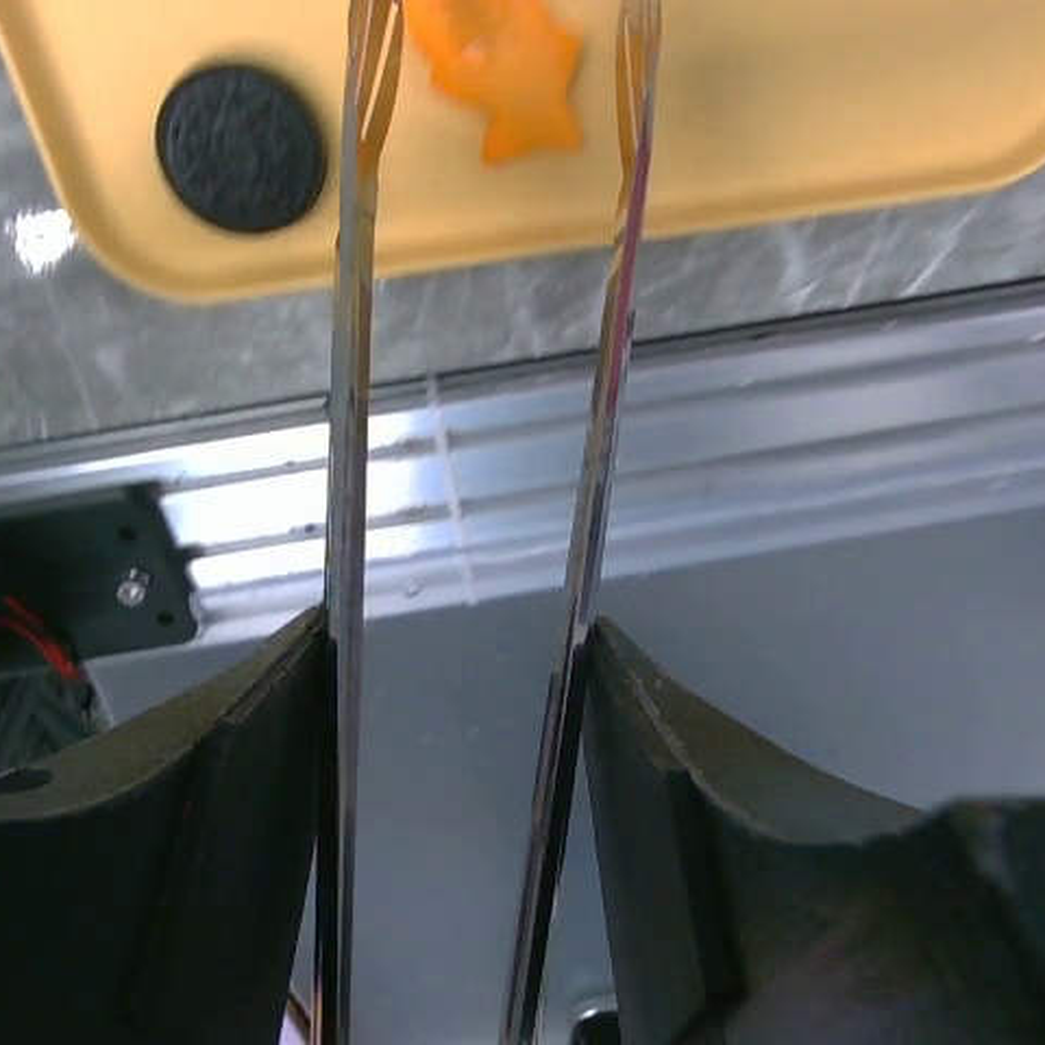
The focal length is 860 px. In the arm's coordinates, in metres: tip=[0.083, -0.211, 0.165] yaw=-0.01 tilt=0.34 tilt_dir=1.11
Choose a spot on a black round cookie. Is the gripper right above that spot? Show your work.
Black round cookie: pixel (242, 153)
Where the gripper would land: (407, 322)
Offset right in the picture ≈ -0.043 m
Offset up in the picture ≈ 0.056 m
Picture right, in the arm's axes = (cos(yaw), sin(yaw)) = (cos(-0.01), sin(-0.01)) = (1.000, -0.010)
Picture up, in the arm's axes = (-sin(yaw), cos(yaw)) = (0.010, 1.000)
Move = offset right × picture right + offset up × picture up = -0.043 × (1.000, -0.010) + 0.056 × (0.010, 1.000) = (-0.042, 0.056) m
Target = tip + move = (0.083, -0.211) + (-0.042, 0.056) = (0.041, -0.155) m
Distance to move = √((-0.042)² + 0.056²) = 0.070 m
Lined up (within 0.02 m)? 0.070 ≥ 0.02, so no
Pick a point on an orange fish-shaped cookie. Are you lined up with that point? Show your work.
Orange fish-shaped cookie: pixel (499, 55)
Where the gripper would land: (407, 322)
Offset right in the picture ≈ 0.028 m
Offset up in the picture ≈ 0.079 m
Picture right, in the arm's axes = (cos(yaw), sin(yaw)) = (cos(-0.01), sin(-0.01)) = (1.000, -0.010)
Picture up, in the arm's axes = (-sin(yaw), cos(yaw)) = (0.010, 1.000)
Move = offset right × picture right + offset up × picture up = 0.028 × (1.000, -0.010) + 0.079 × (0.010, 1.000) = (0.029, 0.079) m
Target = tip + move = (0.083, -0.211) + (0.029, 0.079) = (0.112, -0.132) m
Distance to move = √(0.029² + 0.079²) = 0.084 m
Lined up (within 0.02 m)? 0.084 ≥ 0.02, so no
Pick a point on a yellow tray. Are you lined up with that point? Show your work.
Yellow tray: pixel (797, 107)
Where the gripper would land: (407, 322)
Offset right in the picture ≈ 0.120 m
Offset up in the picture ≈ 0.064 m
Picture right, in the arm's axes = (cos(yaw), sin(yaw)) = (cos(-0.01), sin(-0.01)) = (1.000, -0.010)
Picture up, in the arm's axes = (-sin(yaw), cos(yaw)) = (0.010, 1.000)
Move = offset right × picture right + offset up × picture up = 0.120 × (1.000, -0.010) + 0.064 × (0.010, 1.000) = (0.121, 0.063) m
Target = tip + move = (0.083, -0.211) + (0.121, 0.063) = (0.204, -0.148) m
Distance to move = √(0.121² + 0.063²) = 0.136 m
Lined up (within 0.02 m)? 0.136 ≥ 0.02, so no
